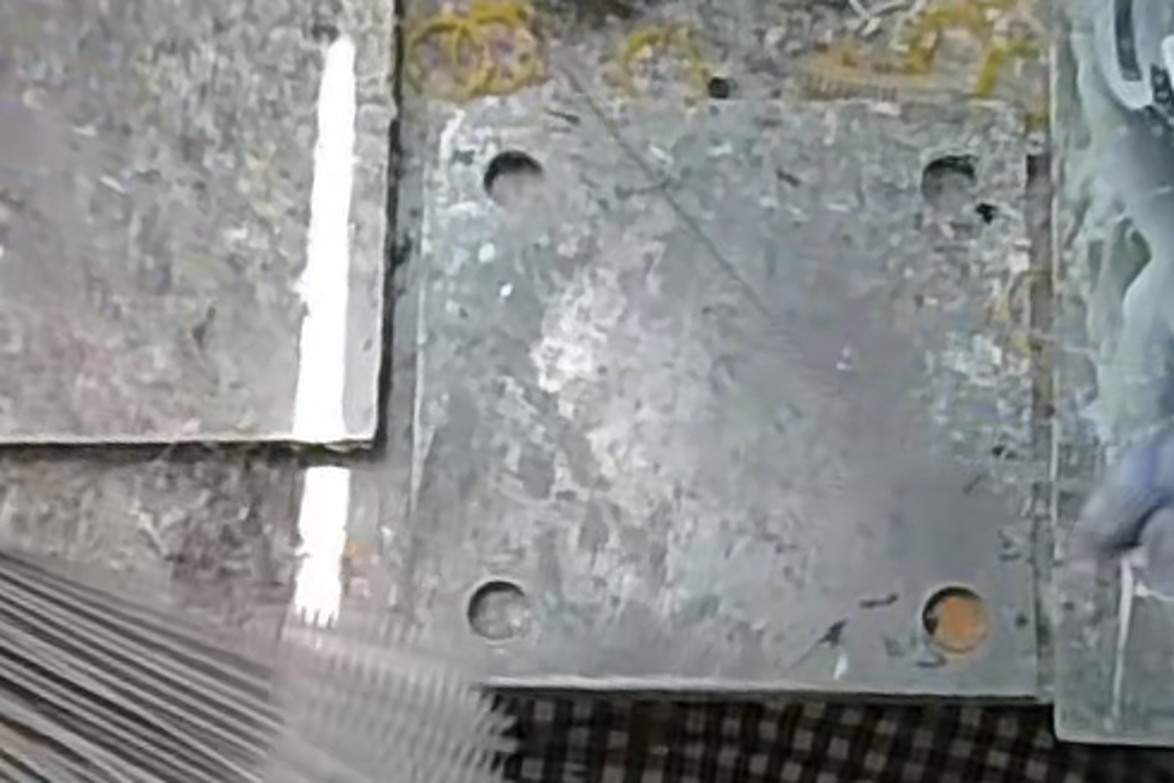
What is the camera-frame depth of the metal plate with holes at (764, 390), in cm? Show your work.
Edges: (414, 398), (1041, 402)
Physical size parallel to the image plane: about 20.0 cm
Size in pixels = sqrt((1041 - 414)^2 + (402 - 398)^2) = 627 px
Focal length: about 1400 px
Depth = focal length * physical size / size in pixels = 1400 * 20.0 / 627 = 44.7 cm
